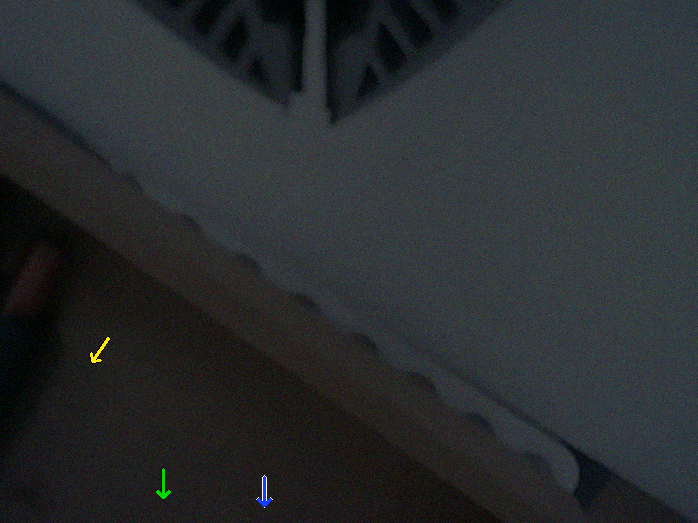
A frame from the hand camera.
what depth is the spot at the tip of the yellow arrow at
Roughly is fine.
about 23 centimeters
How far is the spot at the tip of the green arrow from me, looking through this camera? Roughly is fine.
about 22 centimeters
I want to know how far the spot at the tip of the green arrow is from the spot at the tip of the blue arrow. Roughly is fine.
about 5 centimeters
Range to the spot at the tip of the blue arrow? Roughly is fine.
about 23 centimeters
